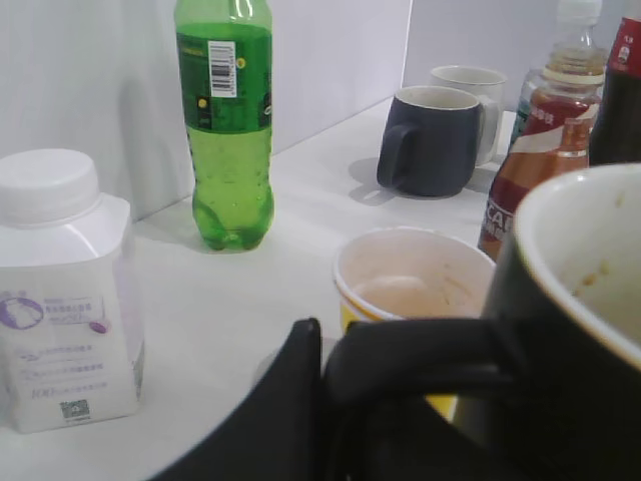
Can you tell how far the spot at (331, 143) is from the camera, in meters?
~0.586 meters
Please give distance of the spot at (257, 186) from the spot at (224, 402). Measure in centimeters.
~15.9 centimeters
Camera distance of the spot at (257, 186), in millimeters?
~356 millimeters
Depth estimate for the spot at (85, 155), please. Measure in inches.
~8.4 inches
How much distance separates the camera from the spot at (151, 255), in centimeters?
~35.7 centimeters
